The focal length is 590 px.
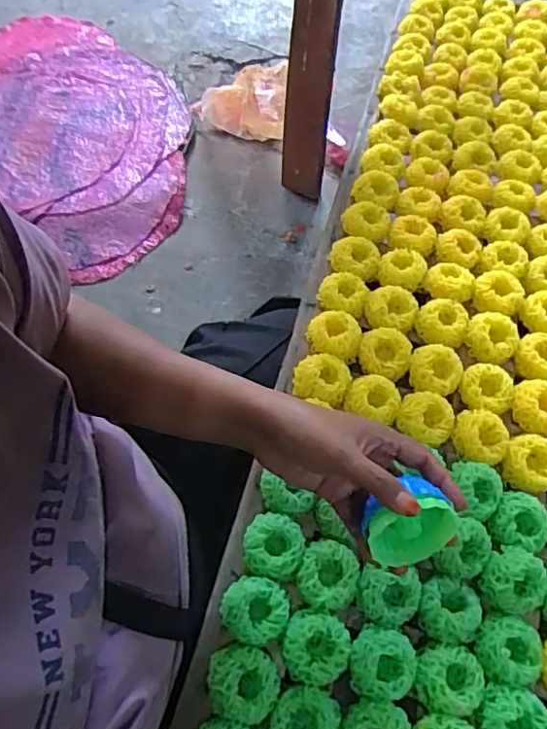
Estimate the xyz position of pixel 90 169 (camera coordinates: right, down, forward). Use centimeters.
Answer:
(-30.8, -32.9, 100.2)

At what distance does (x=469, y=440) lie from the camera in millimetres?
535

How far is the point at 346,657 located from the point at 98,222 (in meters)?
0.746

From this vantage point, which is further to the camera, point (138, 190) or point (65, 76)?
point (65, 76)

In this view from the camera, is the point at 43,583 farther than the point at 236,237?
No

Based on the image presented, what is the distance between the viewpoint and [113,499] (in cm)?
45.7

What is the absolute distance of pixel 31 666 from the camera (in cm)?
30.3

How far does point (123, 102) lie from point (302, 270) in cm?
47.4

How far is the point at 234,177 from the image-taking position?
102.7cm

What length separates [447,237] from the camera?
64.0cm

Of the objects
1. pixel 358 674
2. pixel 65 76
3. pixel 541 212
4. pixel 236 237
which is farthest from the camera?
pixel 65 76

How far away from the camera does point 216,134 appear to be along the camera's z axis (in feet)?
3.466

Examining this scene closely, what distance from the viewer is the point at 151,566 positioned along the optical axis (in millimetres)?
460

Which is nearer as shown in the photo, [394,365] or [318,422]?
[318,422]

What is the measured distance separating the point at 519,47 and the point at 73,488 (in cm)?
84.7

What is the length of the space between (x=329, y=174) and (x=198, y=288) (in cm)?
31.7

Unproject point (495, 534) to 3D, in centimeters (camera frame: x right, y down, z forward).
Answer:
(19.2, 14.6, 51.1)

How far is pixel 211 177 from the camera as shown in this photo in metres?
1.027

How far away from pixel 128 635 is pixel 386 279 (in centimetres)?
40.3

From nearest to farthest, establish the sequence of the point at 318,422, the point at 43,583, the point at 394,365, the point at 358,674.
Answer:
the point at 43,583 < the point at 318,422 < the point at 358,674 < the point at 394,365

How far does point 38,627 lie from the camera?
0.316m

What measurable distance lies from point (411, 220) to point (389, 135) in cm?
14.2

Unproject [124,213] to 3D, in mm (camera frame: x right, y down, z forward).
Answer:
(-239, -244, 957)
